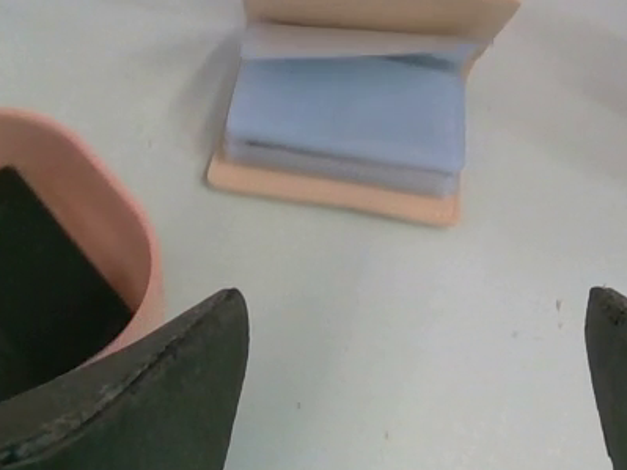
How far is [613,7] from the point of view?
1.164 ft

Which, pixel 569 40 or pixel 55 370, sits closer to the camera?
pixel 55 370

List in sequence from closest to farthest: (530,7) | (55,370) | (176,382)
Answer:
(176,382), (55,370), (530,7)

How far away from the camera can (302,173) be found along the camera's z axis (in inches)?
11.15

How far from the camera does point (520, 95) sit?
0.320m

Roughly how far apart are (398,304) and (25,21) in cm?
19.9

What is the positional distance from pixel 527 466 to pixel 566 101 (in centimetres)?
17.8

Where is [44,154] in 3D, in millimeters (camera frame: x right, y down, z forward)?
(-91, -28, 250)

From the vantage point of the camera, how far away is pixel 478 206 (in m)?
0.290

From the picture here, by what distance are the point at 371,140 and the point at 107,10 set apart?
5.28 inches

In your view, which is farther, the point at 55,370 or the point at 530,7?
the point at 530,7

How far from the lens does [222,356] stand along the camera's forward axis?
0.134 metres

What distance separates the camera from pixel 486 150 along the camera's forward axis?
30.4 cm

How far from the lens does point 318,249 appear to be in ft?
0.899

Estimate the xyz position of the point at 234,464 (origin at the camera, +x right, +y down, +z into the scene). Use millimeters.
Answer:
(-25, 78, 237)

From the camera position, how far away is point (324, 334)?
0.850 feet

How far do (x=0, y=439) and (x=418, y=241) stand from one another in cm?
21.8

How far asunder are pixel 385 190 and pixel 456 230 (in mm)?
35

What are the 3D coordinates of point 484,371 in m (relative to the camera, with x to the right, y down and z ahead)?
(0.067, 0.054, 0.258)

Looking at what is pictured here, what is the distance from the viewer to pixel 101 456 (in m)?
0.087

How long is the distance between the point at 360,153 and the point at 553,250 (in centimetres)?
9.5

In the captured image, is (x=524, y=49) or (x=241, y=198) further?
(x=524, y=49)

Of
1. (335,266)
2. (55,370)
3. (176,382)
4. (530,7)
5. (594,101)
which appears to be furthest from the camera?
(530,7)
